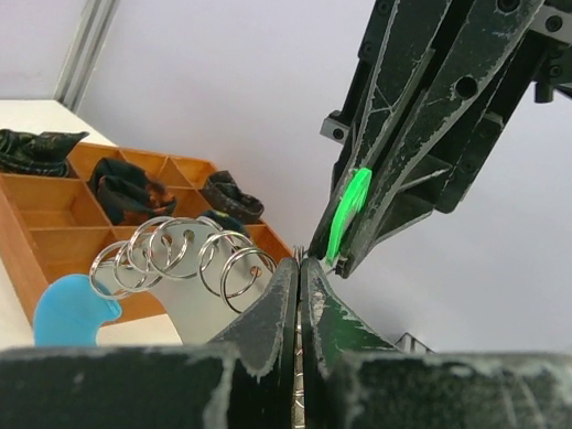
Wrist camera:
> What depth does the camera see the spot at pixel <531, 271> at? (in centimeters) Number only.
62.6
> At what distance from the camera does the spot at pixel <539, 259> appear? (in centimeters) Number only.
61.8
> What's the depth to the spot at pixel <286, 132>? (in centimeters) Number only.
69.1
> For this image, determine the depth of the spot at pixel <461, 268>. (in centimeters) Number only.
65.9
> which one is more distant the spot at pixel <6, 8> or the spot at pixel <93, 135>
spot at pixel <93, 135>
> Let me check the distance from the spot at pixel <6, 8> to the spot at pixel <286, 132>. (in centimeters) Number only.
42.2
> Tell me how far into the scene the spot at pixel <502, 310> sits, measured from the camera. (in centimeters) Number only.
65.5
